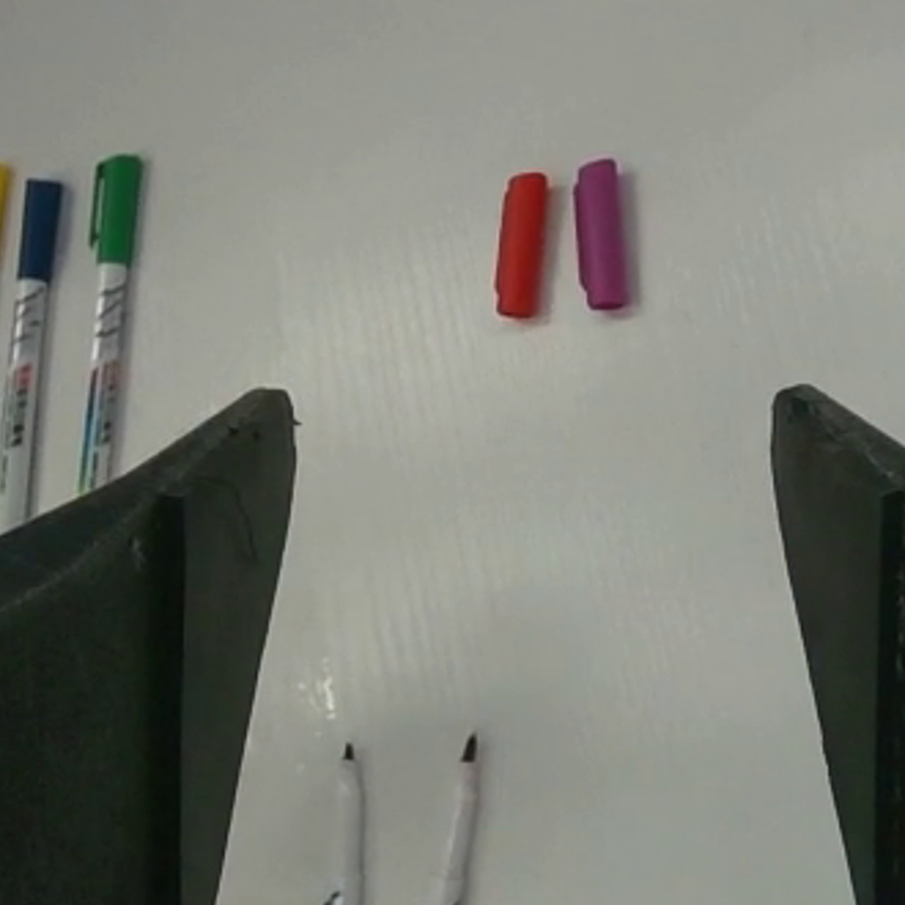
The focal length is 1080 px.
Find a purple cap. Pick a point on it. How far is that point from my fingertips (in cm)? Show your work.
Where the fingertips would meet: pixel (530, 411), depth ≈ 15.0 cm
Purple cap: pixel (596, 185), depth ≈ 30.5 cm
Forward = object depth - fingertip depth = 30.5 - 15.0 = 15.5 cm
Right of the fingertips ≈ 1.7 cm
Down from the fingertips ≈ -4.7 cm
Straight-line distance = √(forward² + right² + down²) = √(15.5² + 1.7² + (-4.7)²) = 16.3 cm
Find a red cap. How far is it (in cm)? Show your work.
Position in the image: (530, 193)
Opposite edges: (516, 317), (526, 175)
Span in pixels = √((526 - 516)² + (317 - 175)²) = 142 px
Real span ≈ 4.2 cm
Distance = focal length · real span / span in pixels = 1080 · 4.2 / 142 = 31.9 cm
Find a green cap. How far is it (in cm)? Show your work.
Position in the image: (116, 174)
Opposite edges: (110, 260), (120, 154)
Span in pixels = √((120 - 110)² + (260 - 154)²) = 106 px
Real span ≈ 3.9 cm
Distance = focal length · real span / span in pixels = 1080 · 3.9 / 106 = 39.7 cm
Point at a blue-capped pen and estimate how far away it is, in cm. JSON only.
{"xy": [42, 201], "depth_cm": 40.2}
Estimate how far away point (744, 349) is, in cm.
28.6
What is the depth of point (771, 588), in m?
0.27
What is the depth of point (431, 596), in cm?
30.8
